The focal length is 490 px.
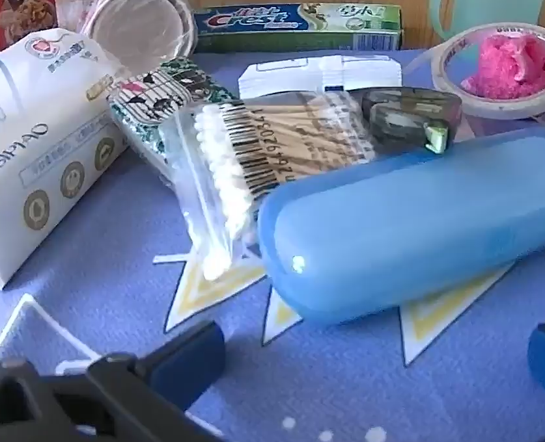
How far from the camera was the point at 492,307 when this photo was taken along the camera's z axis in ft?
0.491

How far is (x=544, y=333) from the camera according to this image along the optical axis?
0.114 metres

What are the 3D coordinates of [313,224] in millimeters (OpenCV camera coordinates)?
(13, 1, 149)

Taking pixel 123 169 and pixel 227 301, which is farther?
pixel 123 169

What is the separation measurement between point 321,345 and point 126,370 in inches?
2.91

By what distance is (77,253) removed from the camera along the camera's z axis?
0.655 feet

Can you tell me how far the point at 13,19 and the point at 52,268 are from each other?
286mm

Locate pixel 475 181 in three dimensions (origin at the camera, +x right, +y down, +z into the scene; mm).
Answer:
(71, -14, 157)

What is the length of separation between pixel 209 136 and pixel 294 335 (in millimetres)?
93

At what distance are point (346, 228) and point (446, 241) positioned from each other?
0.032 metres

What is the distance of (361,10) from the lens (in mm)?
410

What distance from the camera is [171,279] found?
0.591 feet

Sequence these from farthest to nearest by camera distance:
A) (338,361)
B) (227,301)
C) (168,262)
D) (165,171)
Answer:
(165,171) → (168,262) → (227,301) → (338,361)

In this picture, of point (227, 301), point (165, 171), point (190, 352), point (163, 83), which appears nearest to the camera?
point (190, 352)

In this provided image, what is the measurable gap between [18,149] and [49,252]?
0.049 m

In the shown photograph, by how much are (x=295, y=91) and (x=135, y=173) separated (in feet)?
0.314

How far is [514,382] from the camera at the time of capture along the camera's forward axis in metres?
0.125

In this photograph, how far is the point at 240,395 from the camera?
0.450 ft

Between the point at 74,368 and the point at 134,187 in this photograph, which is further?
the point at 134,187

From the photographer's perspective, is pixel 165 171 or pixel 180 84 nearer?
pixel 165 171

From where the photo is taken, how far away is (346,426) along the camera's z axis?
12.5 centimetres

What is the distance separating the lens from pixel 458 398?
125mm

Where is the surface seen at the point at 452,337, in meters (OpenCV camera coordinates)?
(0.057, 0.038, 0.143)
